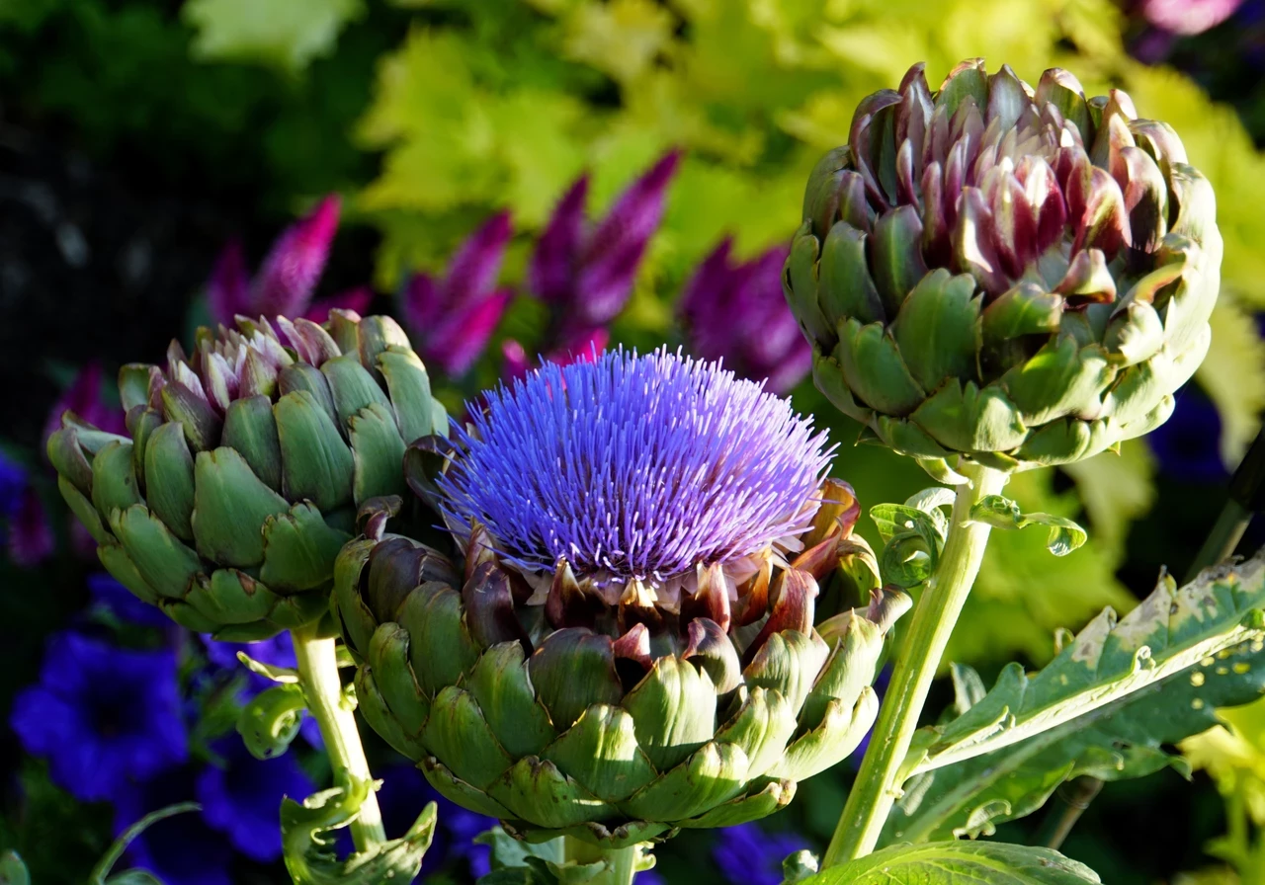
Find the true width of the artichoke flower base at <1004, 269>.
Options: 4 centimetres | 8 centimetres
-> 8 centimetres
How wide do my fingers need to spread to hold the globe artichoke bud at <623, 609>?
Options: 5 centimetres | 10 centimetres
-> 10 centimetres
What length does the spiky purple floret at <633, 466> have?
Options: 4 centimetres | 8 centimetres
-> 8 centimetres
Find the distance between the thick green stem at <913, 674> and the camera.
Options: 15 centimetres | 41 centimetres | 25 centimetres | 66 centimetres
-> 41 centimetres
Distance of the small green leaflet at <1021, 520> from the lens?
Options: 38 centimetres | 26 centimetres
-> 38 centimetres
